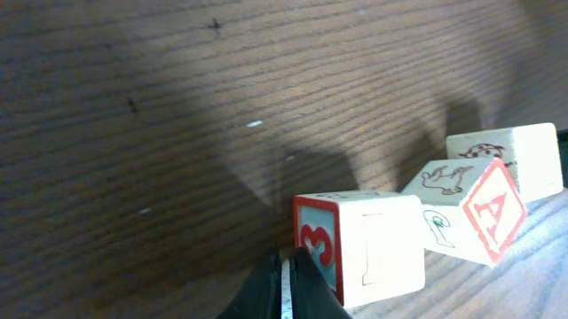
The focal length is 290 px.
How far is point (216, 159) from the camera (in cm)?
9.6
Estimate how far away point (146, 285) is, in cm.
8.5
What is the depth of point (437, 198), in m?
0.110
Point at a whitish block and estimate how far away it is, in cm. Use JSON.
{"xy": [474, 213], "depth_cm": 10.2}
